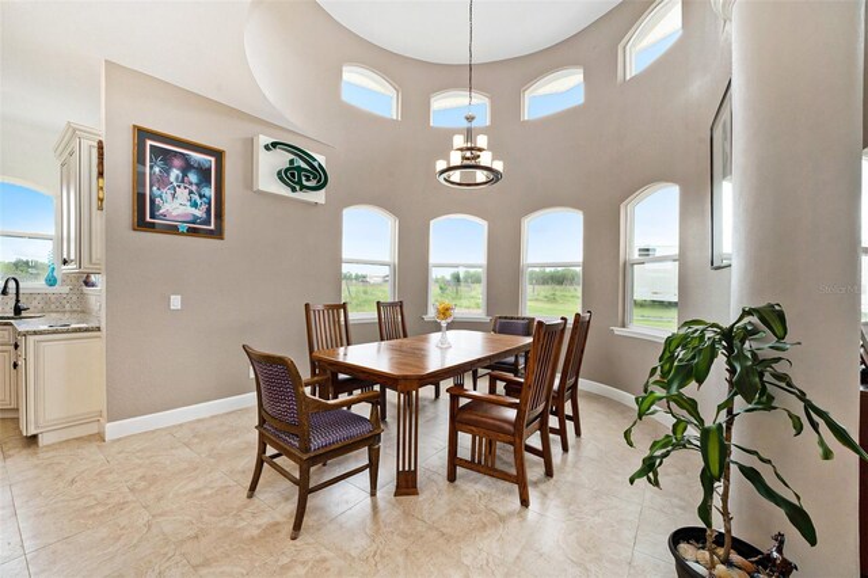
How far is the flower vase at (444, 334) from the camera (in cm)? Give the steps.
Edge pixels: (444, 320), (443, 348)
True size ≈ 24.3 cm
Size in the image = √((444 − 443)² + (348 − 320)²) = 28 px
Focal length ≈ 360 px
Distance = focal length × true size / size in the image = 360 × 24.3 / 28 = 312.4 cm
